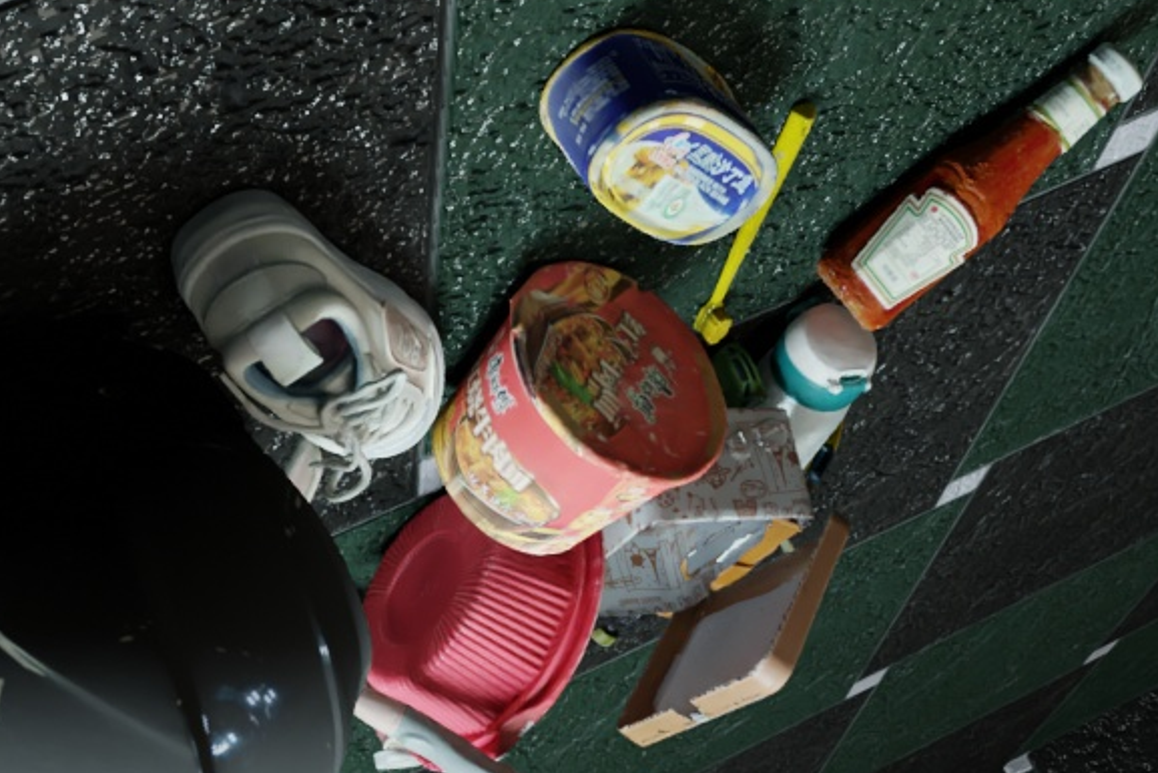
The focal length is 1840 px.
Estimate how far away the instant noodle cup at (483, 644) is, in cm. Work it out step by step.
Opposite edges: (597, 531), (486, 754)
True size parallel to the image plane ≈ 15.1 cm
Size in pixels = √((597 − 486)² + (754 − 531)²) = 249 px
Depth = focal length × true size / size in pixels = 1840 × 15.1 / 249 = 111.6 cm
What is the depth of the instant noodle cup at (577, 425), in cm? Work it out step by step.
Opposite edges: (657, 295), (505, 546)
True size parallel to the image plane ≈ 15.9 cm
Size in pixels = √((657 − 505)² + (546 − 295)²) = 293 px
Depth = focal length × true size / size in pixels = 1840 × 15.9 / 293 = 99.8 cm
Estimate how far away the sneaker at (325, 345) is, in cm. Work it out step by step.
Opposite edges: (221, 198), (400, 454)
True size parallel to the image plane ≈ 14.9 cm
Size in pixels = √((400 − 221)² + (454 − 198)²) = 312 px
Depth = focal length × true size / size in pixels = 1840 × 14.9 / 312 = 87.9 cm
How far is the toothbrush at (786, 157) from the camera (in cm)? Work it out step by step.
Opposite edges: (813, 103), (703, 341)
True size parallel to the image plane ≈ 14.7 cm
Size in pixels = √((813 − 703)² + (341 − 103)²) = 262 px
Depth = focal length × true size / size in pixels = 1840 × 14.7 / 262 = 103.2 cm
